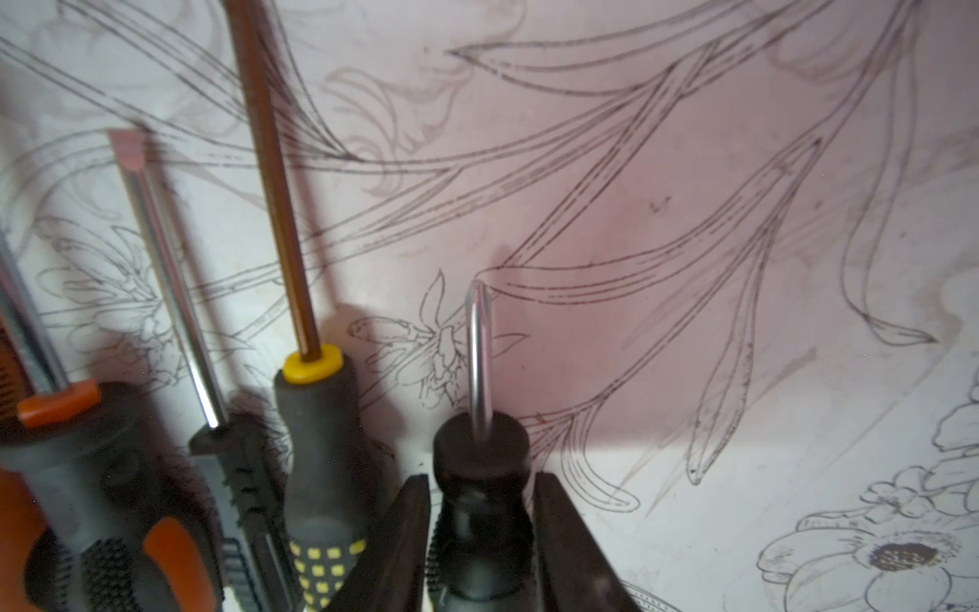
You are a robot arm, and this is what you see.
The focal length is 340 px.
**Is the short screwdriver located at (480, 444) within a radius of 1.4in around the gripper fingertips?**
Yes

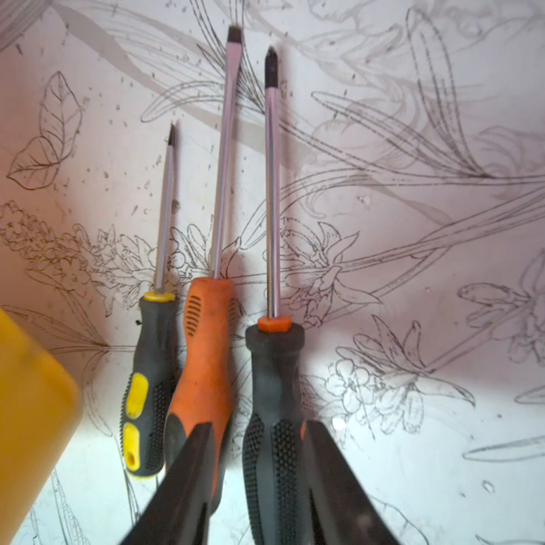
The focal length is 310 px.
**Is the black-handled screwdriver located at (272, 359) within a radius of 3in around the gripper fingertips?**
Yes

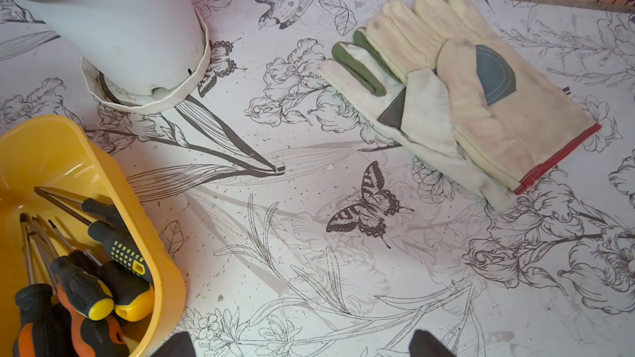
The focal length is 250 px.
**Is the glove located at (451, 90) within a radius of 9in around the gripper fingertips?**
No

